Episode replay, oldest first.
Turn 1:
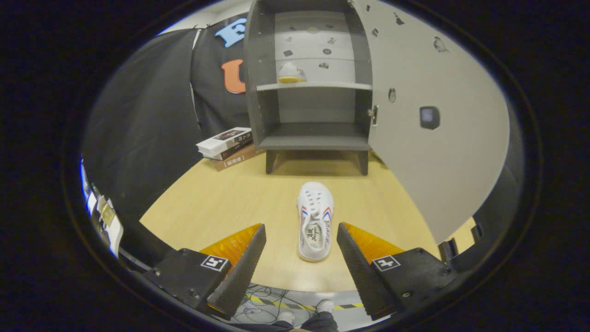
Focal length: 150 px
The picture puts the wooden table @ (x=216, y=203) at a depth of 40 centimeters.
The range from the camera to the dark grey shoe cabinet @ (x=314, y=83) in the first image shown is 36 centimeters.
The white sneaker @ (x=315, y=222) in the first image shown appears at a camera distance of 28 centimeters.
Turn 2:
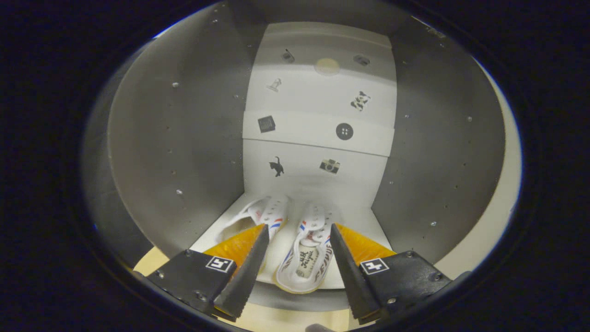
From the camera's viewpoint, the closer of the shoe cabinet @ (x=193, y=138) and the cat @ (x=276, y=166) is the shoe cabinet.
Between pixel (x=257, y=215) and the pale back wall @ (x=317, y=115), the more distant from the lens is the pale back wall @ (x=317, y=115).
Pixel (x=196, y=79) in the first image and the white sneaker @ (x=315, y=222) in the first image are 126 centimeters apart.
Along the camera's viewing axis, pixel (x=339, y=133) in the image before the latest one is 53 centimeters out.
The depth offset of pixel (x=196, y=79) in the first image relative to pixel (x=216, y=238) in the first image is 41 centimeters.
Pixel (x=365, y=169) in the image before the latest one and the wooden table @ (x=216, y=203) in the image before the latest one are 53 centimeters apart.
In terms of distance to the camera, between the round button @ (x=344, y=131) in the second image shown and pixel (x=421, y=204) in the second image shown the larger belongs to the round button @ (x=344, y=131) in the second image shown.
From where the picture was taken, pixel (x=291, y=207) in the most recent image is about 35 centimeters away.
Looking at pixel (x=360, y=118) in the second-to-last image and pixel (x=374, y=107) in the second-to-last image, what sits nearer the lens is pixel (x=374, y=107) in the second-to-last image.
